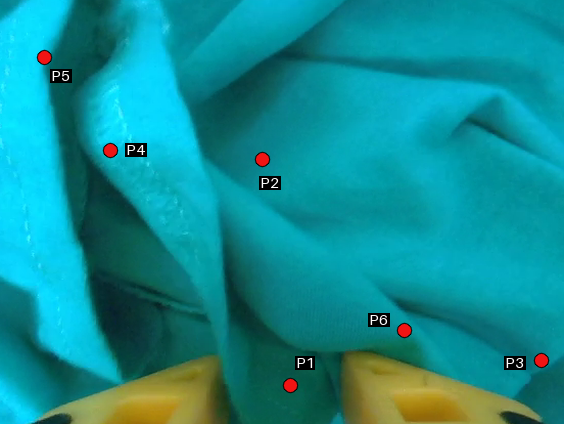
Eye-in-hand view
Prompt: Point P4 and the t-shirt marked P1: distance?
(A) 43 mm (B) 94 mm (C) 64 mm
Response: C

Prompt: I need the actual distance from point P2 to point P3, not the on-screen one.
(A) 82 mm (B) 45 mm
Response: A

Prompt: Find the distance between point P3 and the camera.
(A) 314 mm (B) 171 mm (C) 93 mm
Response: C

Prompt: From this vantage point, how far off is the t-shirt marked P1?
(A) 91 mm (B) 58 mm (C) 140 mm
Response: A

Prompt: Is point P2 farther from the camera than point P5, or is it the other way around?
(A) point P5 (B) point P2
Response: B

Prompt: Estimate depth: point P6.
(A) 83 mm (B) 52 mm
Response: A

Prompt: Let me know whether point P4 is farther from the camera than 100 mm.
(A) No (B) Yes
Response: A

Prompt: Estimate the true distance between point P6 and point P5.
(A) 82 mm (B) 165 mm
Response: A

